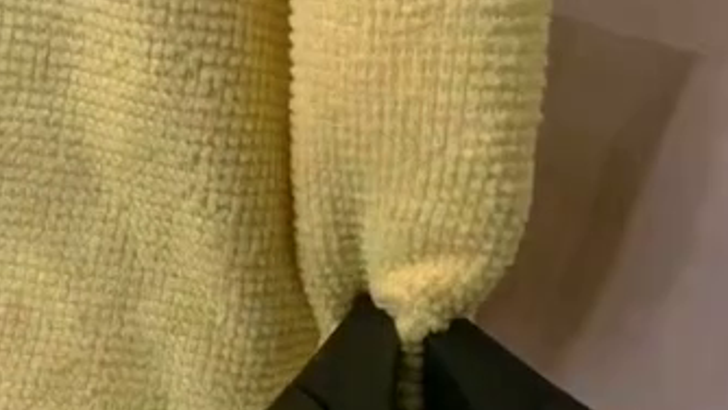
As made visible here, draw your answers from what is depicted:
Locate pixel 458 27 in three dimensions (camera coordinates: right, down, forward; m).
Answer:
(0.012, -0.022, 0.090)

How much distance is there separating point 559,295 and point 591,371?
15 millimetres

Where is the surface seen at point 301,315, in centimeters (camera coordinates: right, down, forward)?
(-1.0, 1.7, 11.0)

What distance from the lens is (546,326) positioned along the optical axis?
4.63 inches

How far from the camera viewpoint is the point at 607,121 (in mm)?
111

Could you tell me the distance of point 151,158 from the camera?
0.340 ft

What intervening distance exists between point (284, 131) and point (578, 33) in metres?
0.047

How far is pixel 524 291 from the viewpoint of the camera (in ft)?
0.382

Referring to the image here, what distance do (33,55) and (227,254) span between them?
0.041 m

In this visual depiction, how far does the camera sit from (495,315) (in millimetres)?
117

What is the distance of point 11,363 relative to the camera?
0.109m

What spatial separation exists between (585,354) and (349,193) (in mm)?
52

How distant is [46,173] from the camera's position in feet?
0.350

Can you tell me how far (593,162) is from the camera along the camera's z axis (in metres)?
0.113

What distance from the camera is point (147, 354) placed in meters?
0.110

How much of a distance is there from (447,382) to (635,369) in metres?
0.055

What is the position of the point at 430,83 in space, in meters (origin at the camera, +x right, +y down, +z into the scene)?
(0.009, -0.016, 0.092)
